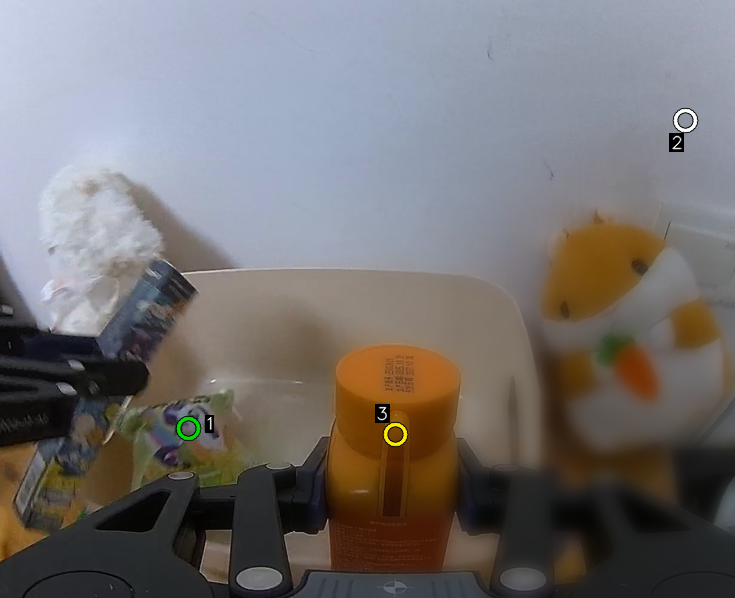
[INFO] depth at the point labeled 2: 23 cm
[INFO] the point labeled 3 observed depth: 9 cm
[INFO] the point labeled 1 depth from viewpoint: 27 cm
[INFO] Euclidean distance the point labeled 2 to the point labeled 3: 29 cm
